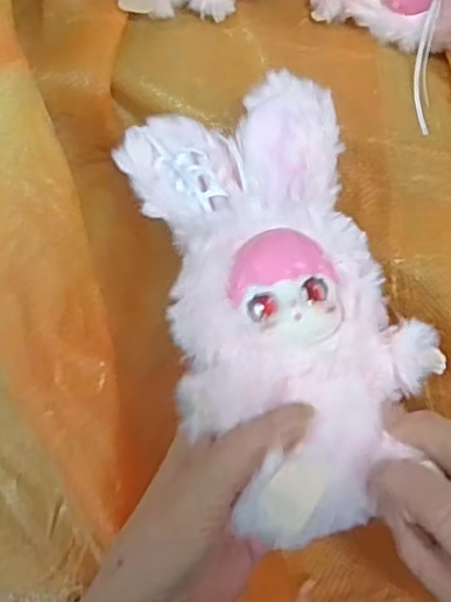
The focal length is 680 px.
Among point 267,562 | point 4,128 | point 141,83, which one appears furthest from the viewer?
point 141,83

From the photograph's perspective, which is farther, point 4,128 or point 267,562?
point 267,562

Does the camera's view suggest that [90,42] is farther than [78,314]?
Yes

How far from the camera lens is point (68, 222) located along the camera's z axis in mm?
370

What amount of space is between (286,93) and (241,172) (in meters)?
0.050

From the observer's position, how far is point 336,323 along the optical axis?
0.979ft

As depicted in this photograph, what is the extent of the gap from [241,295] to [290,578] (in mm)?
181

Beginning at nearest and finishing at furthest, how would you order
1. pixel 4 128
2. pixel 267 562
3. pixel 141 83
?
pixel 4 128
pixel 267 562
pixel 141 83

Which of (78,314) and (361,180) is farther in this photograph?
(361,180)

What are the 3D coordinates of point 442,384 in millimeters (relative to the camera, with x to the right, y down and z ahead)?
(136, 51, 427)

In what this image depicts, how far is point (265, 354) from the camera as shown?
11.70 inches

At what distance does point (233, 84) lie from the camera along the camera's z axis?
43.2 centimetres

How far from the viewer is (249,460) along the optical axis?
0.278m

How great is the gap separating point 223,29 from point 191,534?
0.328 m

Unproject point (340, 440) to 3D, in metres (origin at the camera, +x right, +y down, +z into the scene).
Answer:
(0.049, 0.057, 0.293)

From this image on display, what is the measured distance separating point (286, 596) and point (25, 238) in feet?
0.769

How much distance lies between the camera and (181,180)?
1.184 feet

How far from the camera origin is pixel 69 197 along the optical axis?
37.3 centimetres

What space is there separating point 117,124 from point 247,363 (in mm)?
243

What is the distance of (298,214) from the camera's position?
323 millimetres

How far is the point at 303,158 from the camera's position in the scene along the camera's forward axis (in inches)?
14.06

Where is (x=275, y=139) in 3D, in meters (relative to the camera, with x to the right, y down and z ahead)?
(0.027, -0.087, 0.359)

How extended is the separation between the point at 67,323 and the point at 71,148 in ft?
0.528
